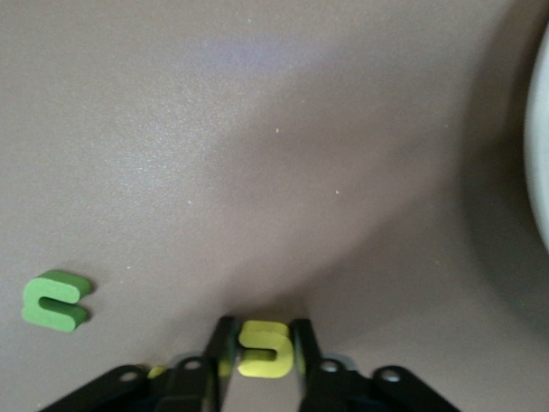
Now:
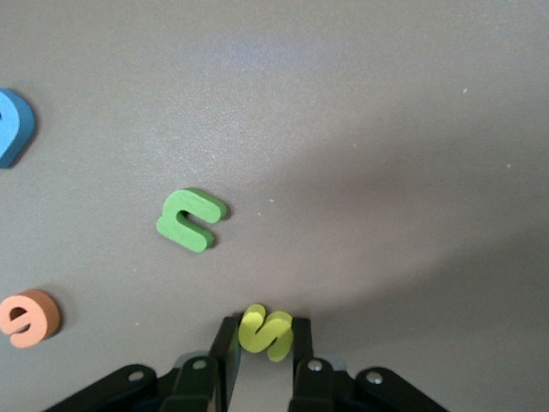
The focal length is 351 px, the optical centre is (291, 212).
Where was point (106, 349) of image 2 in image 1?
out of view
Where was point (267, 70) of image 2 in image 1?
[88, 147]
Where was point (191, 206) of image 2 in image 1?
[50, 291]
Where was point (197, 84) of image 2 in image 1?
[25, 173]
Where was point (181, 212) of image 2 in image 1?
[42, 299]
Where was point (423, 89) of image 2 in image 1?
[239, 136]
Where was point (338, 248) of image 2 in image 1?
[202, 297]
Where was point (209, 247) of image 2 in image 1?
[80, 322]
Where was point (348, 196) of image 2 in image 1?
[198, 249]
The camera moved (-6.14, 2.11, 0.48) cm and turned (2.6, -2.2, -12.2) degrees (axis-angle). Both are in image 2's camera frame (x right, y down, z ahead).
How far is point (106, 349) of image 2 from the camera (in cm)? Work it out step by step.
In image 1: out of view, so can't triangulate
Depth by eye ≈ 17.1 cm
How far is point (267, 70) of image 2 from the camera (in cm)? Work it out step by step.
In image 1: (88, 147)
Lens distortion: small
Without the rotation = (88, 147) rotated by (-2.6, 2.2, 12.2) degrees = (123, 126)
Parallax in x = 123 - 267 = -144 px
Pixels from centre = 123 - 291 = -168 px
Depth = (focal length · move right - pixels from centre · move ahead) / parallax = (351 · (-6.14) - (-168) · 0.48) / (-144) = (-2155.14 - (-80.64)) / (-144) = -2074.5 / (-144) = 14.4 cm
